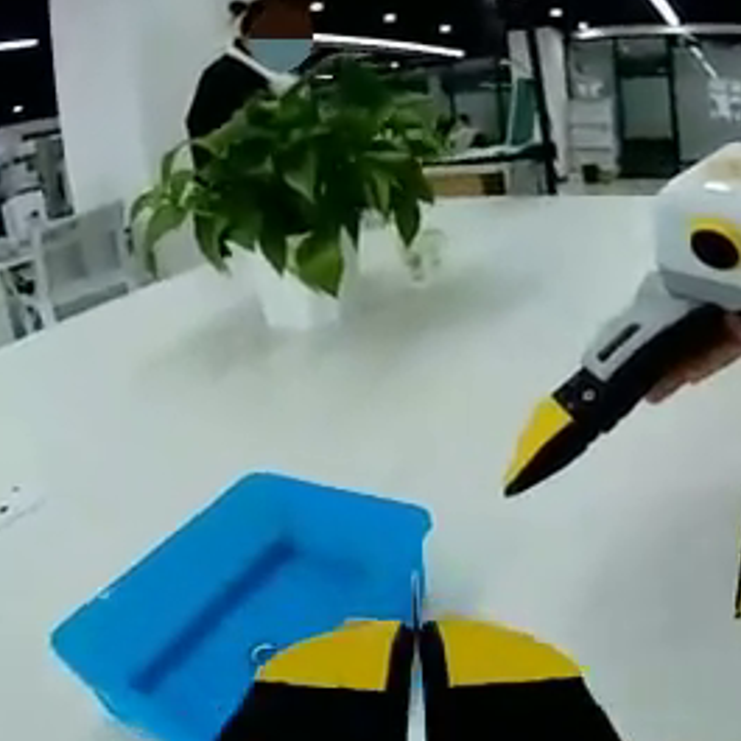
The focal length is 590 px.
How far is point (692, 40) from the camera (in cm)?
482.2
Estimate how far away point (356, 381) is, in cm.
58.2
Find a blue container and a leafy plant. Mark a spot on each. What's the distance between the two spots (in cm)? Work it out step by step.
Blue container: pixel (283, 560), depth: about 33.6 cm
Leafy plant: pixel (328, 155), depth: about 61.6 cm
Offset across the image: about 34.2 cm
Depth offset = 61.6 - 33.6 = 28.0 cm
Total distance = sqrt(offset across the image^2 + depth offset^2) = sqrt(34.2^2 + 28.0^2) = 44.2 cm
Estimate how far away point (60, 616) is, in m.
0.290
